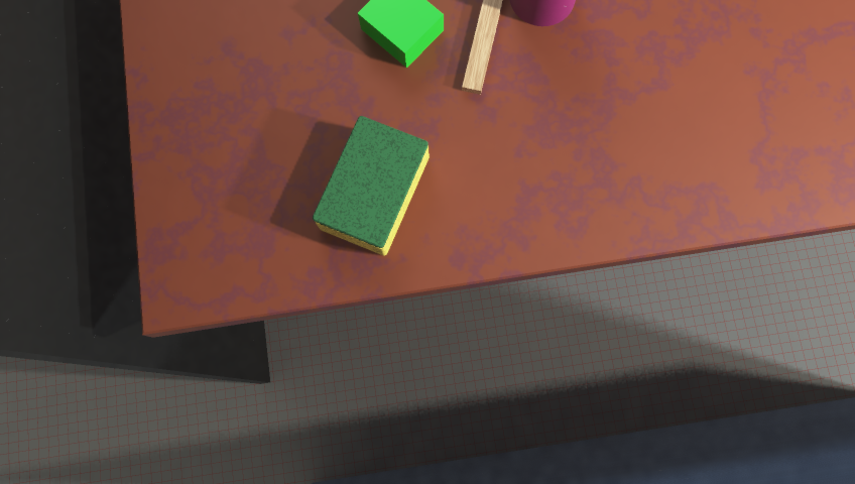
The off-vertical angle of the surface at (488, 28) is 89°.
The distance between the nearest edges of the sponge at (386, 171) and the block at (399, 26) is 77mm.
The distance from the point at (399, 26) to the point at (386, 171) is 150mm.
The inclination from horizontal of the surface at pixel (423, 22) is 0°.
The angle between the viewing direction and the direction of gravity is 12°.
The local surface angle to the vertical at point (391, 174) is 90°.
